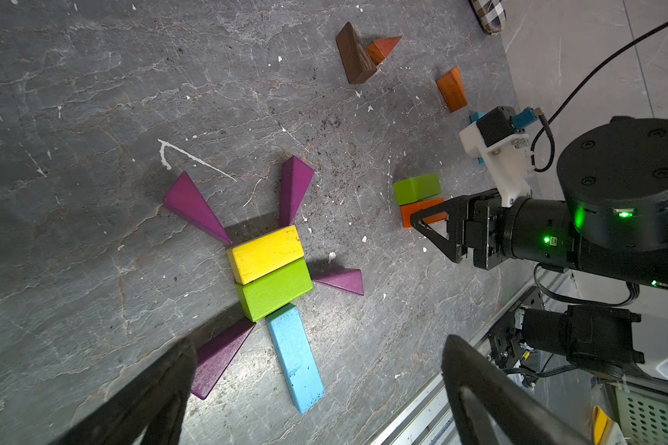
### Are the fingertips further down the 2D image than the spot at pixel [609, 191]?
Yes.

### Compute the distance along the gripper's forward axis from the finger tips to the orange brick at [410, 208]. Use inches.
9.4 inches.

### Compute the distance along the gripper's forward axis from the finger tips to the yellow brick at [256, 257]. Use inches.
4.3 inches.

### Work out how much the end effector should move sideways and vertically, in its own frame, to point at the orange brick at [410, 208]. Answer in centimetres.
12.2 centimetres to the right, 5.8 centimetres down.

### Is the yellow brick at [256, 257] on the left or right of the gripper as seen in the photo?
Left.

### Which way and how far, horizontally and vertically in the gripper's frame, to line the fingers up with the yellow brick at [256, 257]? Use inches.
2.1 inches to the left, 1.5 inches down.

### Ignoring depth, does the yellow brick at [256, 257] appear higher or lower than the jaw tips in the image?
Higher.

